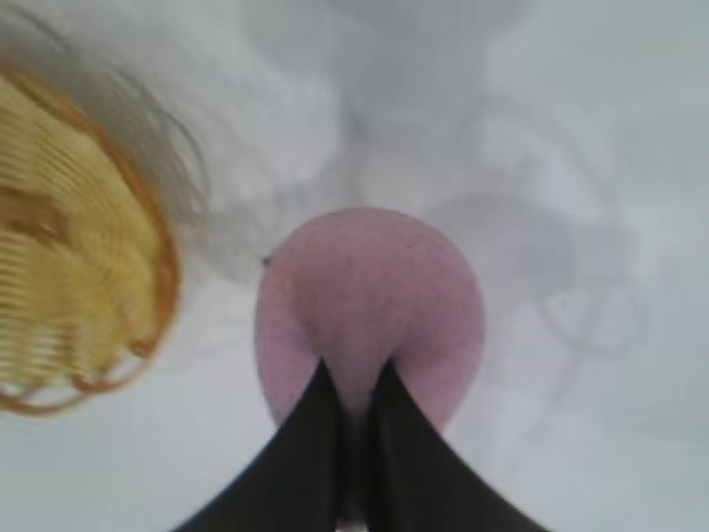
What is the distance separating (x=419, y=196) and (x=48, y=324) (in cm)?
13.3

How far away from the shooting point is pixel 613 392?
0.209 meters

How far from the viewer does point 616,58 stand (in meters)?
0.171

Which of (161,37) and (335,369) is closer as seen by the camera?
(335,369)

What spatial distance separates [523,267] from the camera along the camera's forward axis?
19.4cm

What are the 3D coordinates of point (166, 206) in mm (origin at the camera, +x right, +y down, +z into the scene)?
(-65, -16, 194)

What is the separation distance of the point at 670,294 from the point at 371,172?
0.109 m

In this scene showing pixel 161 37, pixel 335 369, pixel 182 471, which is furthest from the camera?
pixel 182 471

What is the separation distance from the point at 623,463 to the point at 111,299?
196mm

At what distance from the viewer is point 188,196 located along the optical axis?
0.192m

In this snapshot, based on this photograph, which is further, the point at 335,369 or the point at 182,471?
the point at 182,471

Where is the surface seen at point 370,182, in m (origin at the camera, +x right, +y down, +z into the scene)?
(0.004, -0.024, 0.187)

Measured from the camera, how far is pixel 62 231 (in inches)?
7.43

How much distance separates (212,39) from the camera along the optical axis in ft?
0.573

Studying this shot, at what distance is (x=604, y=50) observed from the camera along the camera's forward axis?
17.0cm

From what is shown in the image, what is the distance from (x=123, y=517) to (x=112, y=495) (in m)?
0.011

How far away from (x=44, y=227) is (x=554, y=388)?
7.30 inches

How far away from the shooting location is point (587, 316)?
19.9 cm

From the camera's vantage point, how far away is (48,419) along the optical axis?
229 millimetres

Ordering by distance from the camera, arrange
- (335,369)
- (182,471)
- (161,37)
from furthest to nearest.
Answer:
(182,471) > (161,37) > (335,369)

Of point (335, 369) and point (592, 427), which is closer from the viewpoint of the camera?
point (335, 369)

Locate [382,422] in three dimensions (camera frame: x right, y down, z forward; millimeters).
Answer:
(4, 28, 93)

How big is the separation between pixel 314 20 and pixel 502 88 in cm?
6.1
